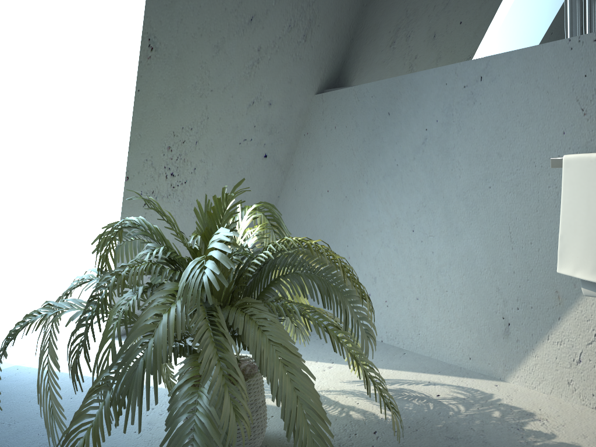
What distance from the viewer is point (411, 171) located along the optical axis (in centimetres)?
220

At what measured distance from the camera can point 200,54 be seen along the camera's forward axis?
209 centimetres

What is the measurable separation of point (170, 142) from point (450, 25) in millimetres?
1275

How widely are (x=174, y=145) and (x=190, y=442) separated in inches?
58.8

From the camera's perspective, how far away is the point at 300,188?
2828 mm

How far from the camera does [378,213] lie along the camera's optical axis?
2.39 m

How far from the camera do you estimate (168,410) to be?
1.18 m

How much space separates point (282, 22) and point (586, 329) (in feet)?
5.47

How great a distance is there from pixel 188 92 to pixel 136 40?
1.02 feet

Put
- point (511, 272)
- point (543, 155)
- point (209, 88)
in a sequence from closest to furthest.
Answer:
point (543, 155) < point (511, 272) < point (209, 88)

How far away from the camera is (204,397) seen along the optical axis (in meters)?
1.18

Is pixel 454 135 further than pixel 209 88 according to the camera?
No

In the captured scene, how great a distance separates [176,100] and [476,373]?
1671 millimetres

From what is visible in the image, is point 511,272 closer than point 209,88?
Yes

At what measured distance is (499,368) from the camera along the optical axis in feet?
6.60

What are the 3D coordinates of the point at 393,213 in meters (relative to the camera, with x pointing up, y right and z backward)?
(0.04, 0.43, -2.32)

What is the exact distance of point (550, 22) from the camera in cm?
177

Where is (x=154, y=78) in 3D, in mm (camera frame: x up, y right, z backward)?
(574, -570, -2049)

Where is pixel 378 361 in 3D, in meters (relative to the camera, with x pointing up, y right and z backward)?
(-0.61, 0.35, -2.29)

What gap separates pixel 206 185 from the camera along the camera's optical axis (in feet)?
8.52

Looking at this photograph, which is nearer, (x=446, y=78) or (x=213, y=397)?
(x=213, y=397)

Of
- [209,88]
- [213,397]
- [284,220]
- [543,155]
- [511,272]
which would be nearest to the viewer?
[213,397]

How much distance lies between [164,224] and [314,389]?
153cm
